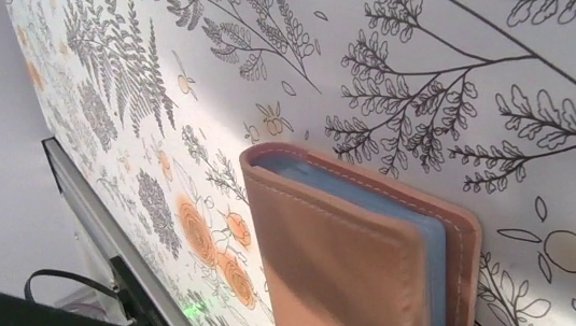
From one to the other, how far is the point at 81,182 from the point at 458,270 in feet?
1.628

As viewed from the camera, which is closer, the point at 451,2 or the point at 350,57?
the point at 451,2

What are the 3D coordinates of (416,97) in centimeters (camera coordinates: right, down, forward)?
(2.8, -1.4, 10.0)

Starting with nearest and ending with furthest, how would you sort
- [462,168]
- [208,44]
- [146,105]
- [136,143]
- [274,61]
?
[462,168]
[274,61]
[208,44]
[146,105]
[136,143]

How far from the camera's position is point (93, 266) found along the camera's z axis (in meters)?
0.629

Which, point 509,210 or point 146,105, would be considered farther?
point 146,105

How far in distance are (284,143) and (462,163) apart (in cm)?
6.4

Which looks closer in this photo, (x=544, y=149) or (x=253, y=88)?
(x=544, y=149)

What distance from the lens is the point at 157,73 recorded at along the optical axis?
0.718ft

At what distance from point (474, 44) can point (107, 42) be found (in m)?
0.223

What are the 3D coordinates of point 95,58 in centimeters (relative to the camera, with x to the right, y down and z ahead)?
(-11.4, -6.1, 29.0)

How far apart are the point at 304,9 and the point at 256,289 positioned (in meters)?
0.137

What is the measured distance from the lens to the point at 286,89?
0.458 ft

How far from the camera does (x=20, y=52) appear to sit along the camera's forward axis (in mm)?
524

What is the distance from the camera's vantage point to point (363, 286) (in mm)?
102

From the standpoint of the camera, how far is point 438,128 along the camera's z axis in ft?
0.321

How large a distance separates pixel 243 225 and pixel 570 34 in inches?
5.97

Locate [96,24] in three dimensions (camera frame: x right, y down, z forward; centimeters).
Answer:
(-10.2, -7.4, 26.3)

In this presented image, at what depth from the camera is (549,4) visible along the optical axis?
72 millimetres

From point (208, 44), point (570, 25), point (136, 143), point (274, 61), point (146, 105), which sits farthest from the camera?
point (136, 143)

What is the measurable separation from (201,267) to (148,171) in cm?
6.7

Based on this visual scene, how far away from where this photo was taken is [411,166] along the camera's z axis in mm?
108

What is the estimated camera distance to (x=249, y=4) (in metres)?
0.140
